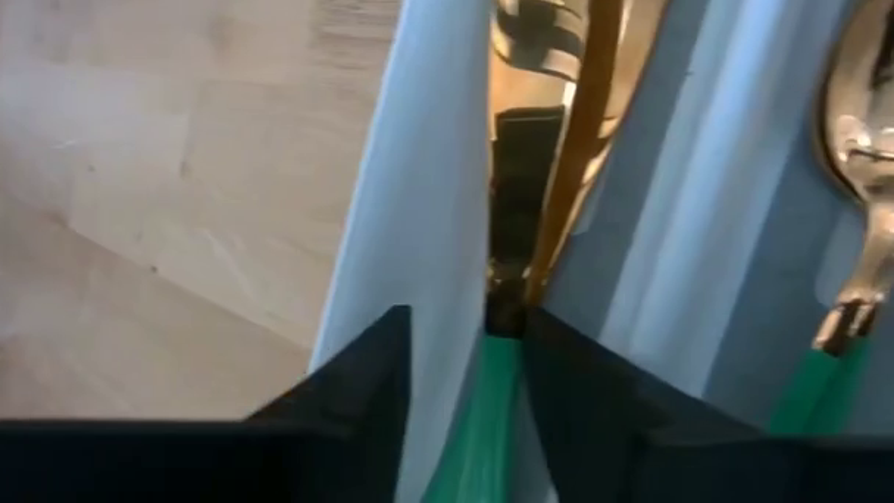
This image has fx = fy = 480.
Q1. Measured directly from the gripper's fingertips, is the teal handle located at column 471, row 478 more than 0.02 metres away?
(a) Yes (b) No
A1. (a)

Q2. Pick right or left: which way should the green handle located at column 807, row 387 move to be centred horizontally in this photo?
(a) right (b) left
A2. (b)

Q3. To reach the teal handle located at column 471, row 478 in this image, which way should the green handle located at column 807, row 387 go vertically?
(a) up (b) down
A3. (b)

